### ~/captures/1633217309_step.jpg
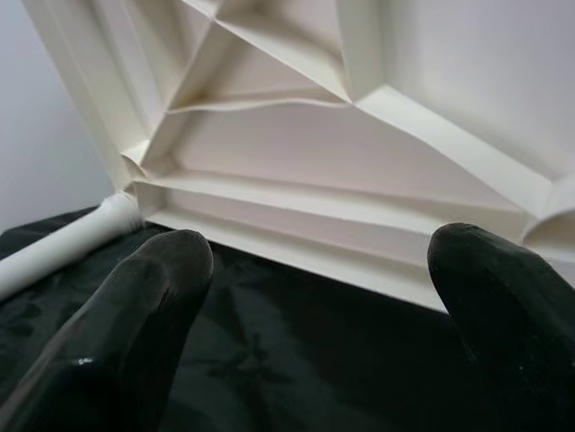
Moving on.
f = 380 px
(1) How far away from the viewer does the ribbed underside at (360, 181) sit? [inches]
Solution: about 10 inches
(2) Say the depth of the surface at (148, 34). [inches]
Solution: about 11 inches
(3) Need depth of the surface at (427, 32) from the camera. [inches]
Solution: about 7 inches
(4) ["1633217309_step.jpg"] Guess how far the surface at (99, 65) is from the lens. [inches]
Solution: about 15 inches
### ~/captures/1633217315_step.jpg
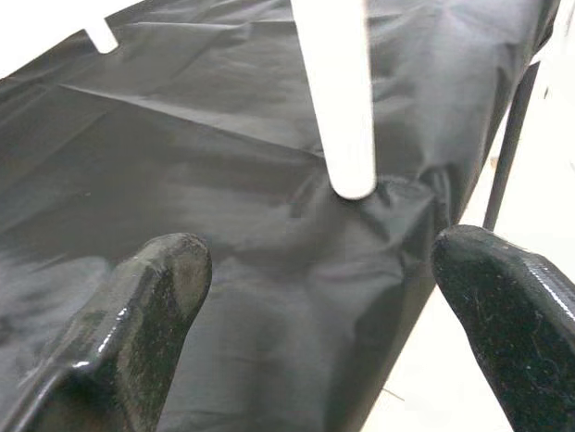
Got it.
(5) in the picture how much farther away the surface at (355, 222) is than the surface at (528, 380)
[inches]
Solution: about 5 inches
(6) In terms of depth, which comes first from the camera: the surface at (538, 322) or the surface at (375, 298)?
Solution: the surface at (538, 322)
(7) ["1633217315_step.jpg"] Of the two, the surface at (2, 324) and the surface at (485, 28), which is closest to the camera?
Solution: the surface at (2, 324)
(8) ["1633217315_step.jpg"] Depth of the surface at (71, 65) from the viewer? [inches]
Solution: about 18 inches
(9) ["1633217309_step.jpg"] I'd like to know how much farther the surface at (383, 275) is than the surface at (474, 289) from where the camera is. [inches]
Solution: about 8 inches
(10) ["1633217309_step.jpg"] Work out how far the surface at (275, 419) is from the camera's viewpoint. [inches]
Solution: about 8 inches
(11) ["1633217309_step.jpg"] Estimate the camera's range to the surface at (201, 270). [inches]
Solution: about 3 inches
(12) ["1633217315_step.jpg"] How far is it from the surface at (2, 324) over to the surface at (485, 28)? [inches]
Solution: about 15 inches
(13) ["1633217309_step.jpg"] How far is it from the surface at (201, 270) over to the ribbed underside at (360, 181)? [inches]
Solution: about 7 inches
